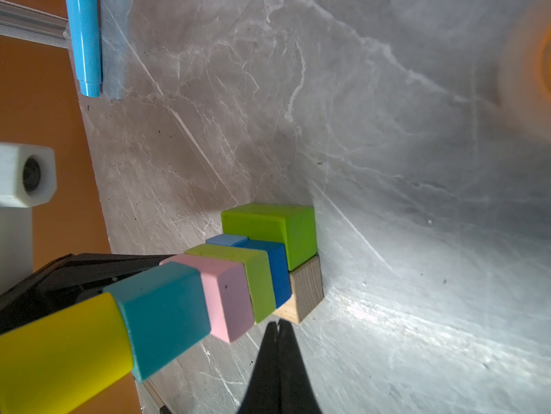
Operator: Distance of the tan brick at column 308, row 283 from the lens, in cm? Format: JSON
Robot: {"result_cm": 14.3}
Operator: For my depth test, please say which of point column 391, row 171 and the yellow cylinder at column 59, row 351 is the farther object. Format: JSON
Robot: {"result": "point column 391, row 171"}
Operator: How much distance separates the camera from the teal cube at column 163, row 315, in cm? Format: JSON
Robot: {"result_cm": 9.5}
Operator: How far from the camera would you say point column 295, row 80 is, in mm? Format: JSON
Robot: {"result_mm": 140}
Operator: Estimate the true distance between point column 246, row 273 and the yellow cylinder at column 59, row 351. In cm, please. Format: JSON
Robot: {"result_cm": 6.6}
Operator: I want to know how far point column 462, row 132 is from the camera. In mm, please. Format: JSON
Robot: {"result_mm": 93}
